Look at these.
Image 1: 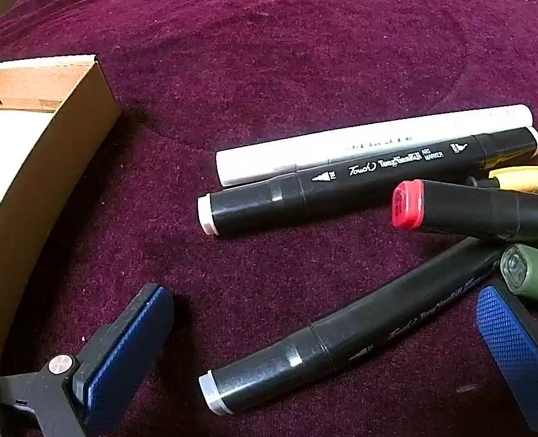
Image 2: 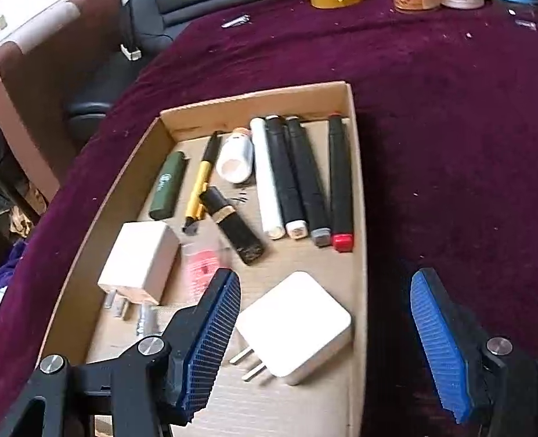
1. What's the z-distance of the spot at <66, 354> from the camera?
around 21.3 centimeters
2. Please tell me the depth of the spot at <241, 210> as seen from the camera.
around 27.6 centimeters
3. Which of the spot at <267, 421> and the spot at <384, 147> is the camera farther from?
the spot at <384, 147>
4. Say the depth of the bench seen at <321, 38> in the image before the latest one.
around 19.0 centimeters
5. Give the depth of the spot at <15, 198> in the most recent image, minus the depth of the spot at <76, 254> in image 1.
67.2 centimeters
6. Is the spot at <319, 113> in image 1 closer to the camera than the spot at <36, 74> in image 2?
yes
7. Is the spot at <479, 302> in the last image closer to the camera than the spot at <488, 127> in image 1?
no
